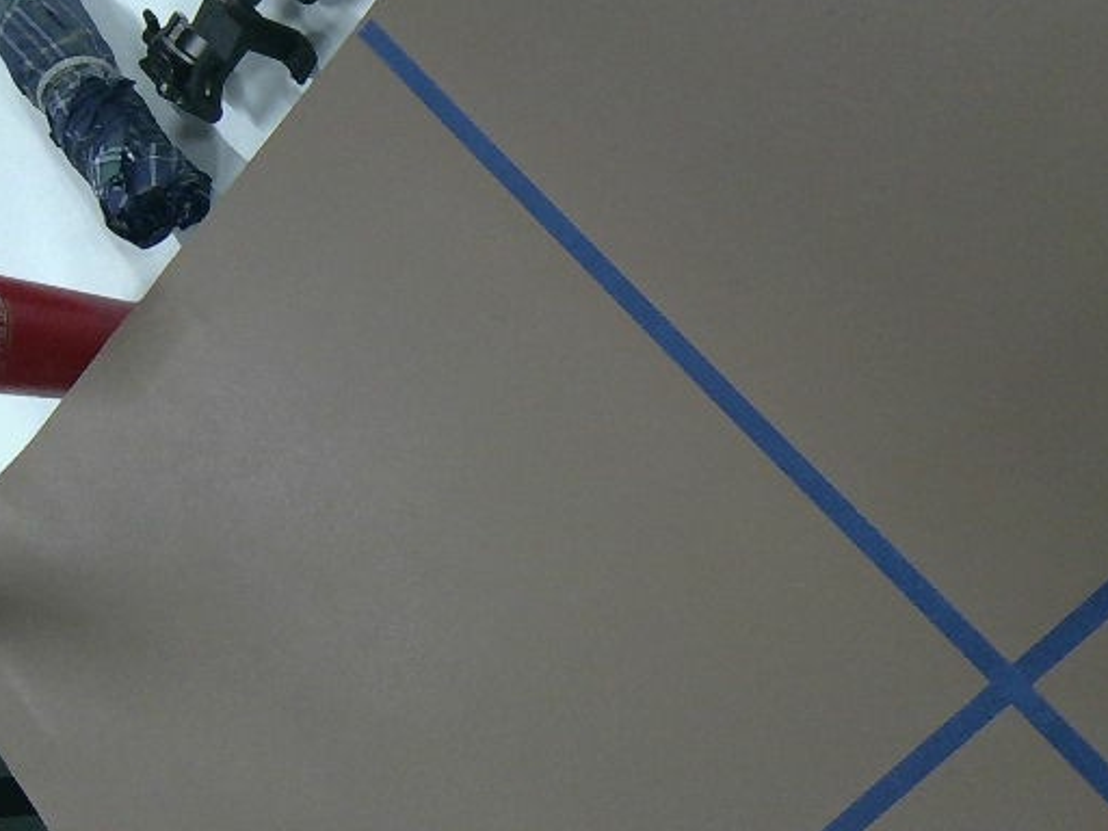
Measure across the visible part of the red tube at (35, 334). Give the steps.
True size ≈ 5.8 cm
Edges: (23, 393), (45, 287)
Size in pixels = √((45 - 23)² + (393 - 287)²) = 108 px
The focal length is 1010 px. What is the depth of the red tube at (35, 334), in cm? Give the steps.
Distance from the camera = focal length · true size / size in pixels = 1010 · 5.8 / 108 = 54.2 cm
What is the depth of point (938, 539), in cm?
38.3
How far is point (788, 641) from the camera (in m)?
0.399
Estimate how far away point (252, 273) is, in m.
0.476
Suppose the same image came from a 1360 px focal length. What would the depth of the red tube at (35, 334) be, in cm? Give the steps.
Distance from the camera = focal length · true size / size in pixels = 1360 · 5.8 / 108 = 73.0 cm
